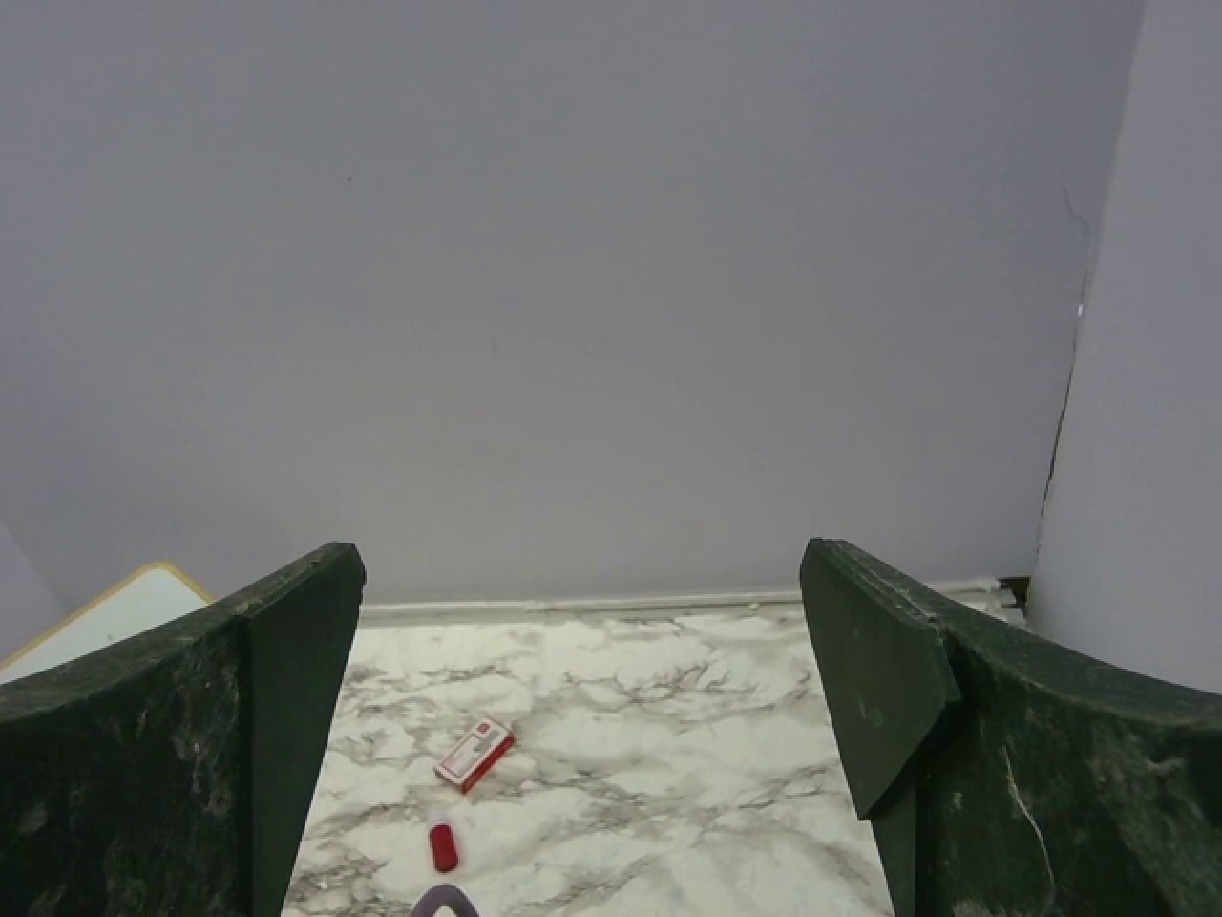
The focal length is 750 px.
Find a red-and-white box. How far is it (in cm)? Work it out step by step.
Position in the image: (489, 740)
Opposite edges: (449, 780), (503, 726)
Apparent size = sqrt((503 - 449)**2 + (780 - 726)**2) = 76 px
True size ~ 6.8 cm
Distance from the camera = focal length * true size / apparent size = 750 * 6.8 / 76 = 67.1 cm
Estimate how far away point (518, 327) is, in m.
0.711
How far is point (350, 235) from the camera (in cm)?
67.3
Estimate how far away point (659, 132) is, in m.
0.606
